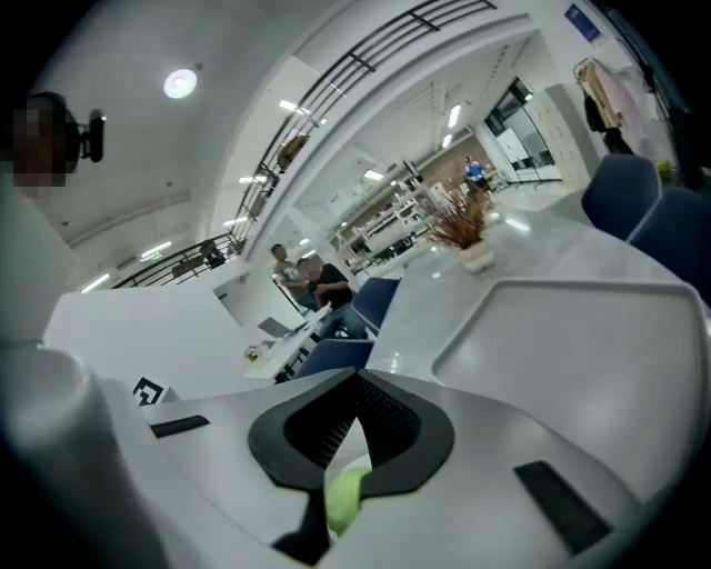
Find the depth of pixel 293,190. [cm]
That's 266.9 cm.
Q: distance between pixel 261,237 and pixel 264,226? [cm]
Estimated: 35.9 cm.
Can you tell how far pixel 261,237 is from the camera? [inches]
Estimated at 140.8 in.
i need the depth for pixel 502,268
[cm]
Close to 36.5 cm.
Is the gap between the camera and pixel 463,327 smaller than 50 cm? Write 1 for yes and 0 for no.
1
